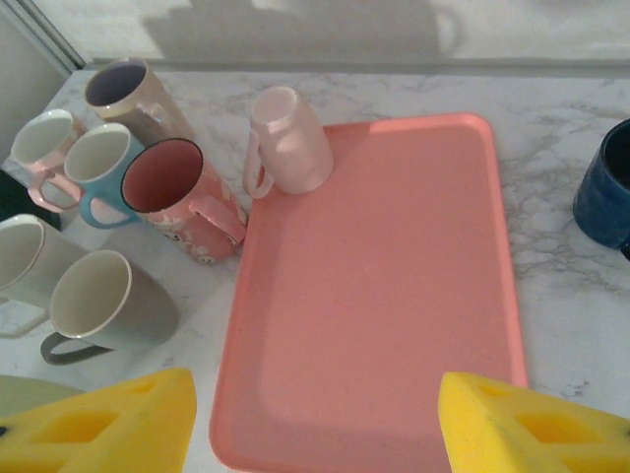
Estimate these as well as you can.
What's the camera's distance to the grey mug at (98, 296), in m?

The depth is 0.382 m.

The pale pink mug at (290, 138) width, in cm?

8.9 cm wide.

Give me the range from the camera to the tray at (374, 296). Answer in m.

About 0.378 m from the camera.

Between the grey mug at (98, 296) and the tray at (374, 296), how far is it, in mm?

Roughly 273 mm.

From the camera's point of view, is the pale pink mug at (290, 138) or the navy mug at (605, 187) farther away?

The pale pink mug is further.

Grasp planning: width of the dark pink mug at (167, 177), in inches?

Around 3.0 in across.

